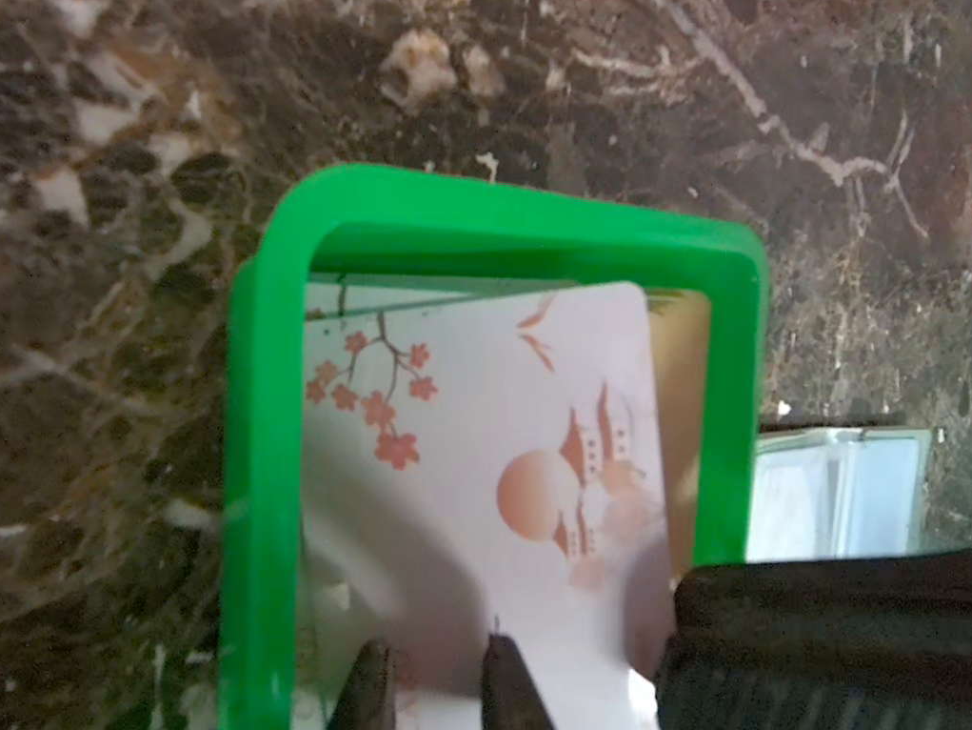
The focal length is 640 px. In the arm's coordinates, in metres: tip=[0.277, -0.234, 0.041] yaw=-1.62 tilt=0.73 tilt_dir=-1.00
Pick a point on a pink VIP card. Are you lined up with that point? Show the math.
Pink VIP card: at (481, 471)
Spot straight below the gripper: (423, 672)
Gap right in the picture ~ 0.009 m
Gap up in the picture ~ 0.027 m
Picture right, in the arm's axes = (cos(yaw), sin(yaw)) = (cos(-1.62), sin(-1.62)) = (-0.049, -0.999)
Picture up, in the arm's axes = (-sin(yaw), cos(yaw)) = (0.999, -0.049)
Move = gap right * picture right + gap up * picture up = 0.009 * (-0.049, -0.999) + 0.027 * (0.999, -0.049) = (0.027, -0.010) m
New position = tip + move = (0.277, -0.234) + (0.027, -0.010) = (0.304, -0.244) m
Distance to move = sqrt(0.027**2 + (-0.010)**2) = 0.029 m
Lined up (within 0.02 m)? 0.029 >= 0.02, so no
